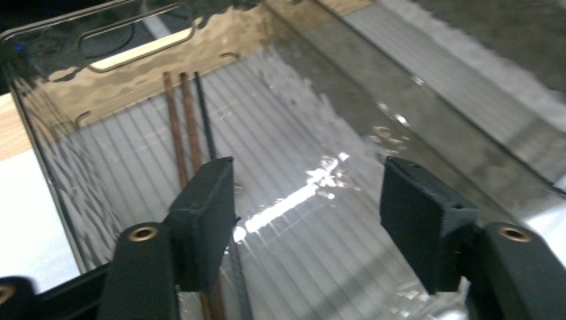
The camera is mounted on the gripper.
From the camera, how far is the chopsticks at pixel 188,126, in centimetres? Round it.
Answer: 23 centimetres
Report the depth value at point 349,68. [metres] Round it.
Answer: 0.20 metres
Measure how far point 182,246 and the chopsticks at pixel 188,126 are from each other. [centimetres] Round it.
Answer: 18 centimetres
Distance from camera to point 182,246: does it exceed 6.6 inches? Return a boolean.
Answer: false
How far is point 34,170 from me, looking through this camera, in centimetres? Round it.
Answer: 21 centimetres
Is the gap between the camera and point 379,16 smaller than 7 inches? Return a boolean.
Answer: false
